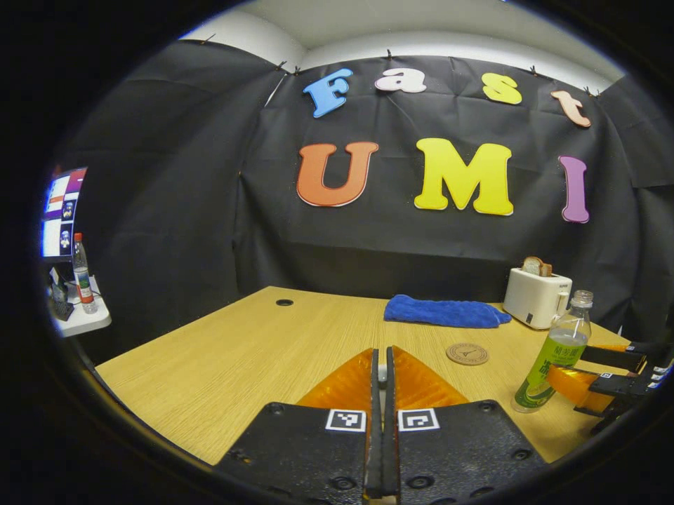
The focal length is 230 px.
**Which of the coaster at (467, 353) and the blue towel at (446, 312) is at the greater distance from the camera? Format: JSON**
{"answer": "blue towel"}

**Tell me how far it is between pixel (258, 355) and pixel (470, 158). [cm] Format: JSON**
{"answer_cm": 87.1}

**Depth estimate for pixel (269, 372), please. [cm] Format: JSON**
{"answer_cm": 30.0}

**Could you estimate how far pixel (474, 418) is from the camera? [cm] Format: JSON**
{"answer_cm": 4.8}

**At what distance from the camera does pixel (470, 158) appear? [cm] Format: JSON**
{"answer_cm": 61.1}

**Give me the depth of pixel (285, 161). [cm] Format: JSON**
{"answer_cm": 85.1}

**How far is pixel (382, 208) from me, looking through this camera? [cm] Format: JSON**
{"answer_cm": 72.2}

